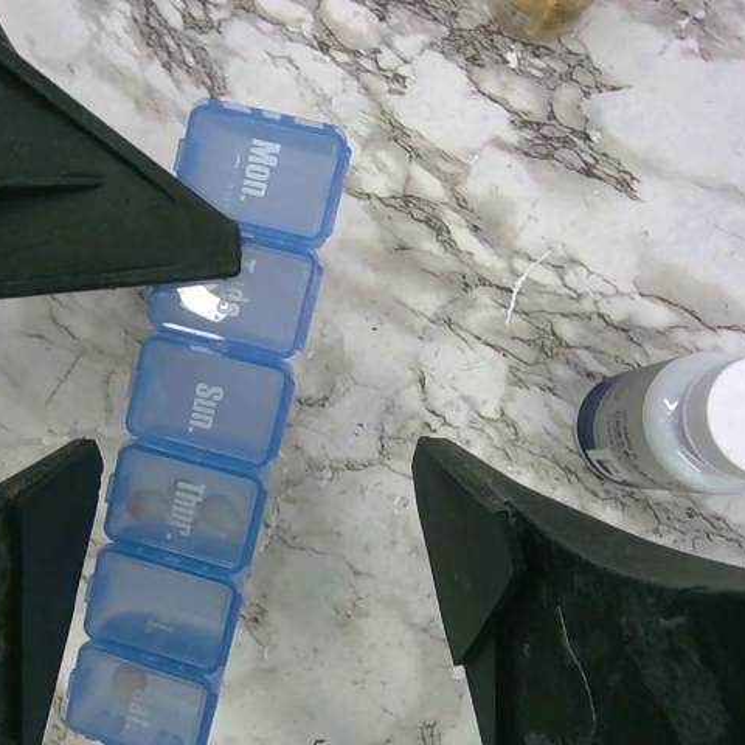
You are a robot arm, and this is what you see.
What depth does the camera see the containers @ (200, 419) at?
It's about 15.2 centimeters away.

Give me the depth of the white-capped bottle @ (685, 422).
Looks like 19.8 centimeters.

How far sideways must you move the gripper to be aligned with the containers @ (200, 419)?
1.4 centimeters left.

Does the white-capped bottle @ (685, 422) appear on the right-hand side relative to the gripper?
Yes

